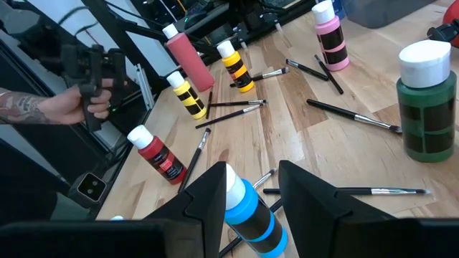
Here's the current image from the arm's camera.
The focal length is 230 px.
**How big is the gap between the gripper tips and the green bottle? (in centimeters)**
13.9

